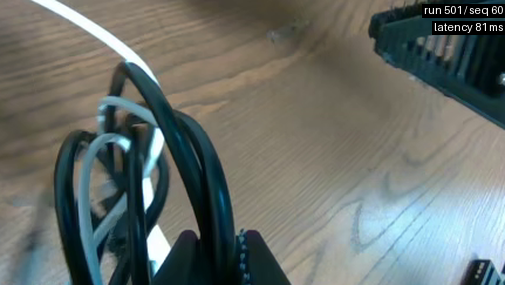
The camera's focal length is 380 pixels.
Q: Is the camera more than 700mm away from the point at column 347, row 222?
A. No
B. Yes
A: A. No
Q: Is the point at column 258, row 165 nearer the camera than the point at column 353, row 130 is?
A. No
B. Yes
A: B. Yes
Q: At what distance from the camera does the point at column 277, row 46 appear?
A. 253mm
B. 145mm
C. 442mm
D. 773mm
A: C. 442mm
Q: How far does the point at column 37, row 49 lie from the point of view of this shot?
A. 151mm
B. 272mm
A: B. 272mm
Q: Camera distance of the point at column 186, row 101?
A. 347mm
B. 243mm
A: A. 347mm
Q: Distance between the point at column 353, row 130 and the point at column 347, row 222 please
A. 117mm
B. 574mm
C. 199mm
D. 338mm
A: A. 117mm
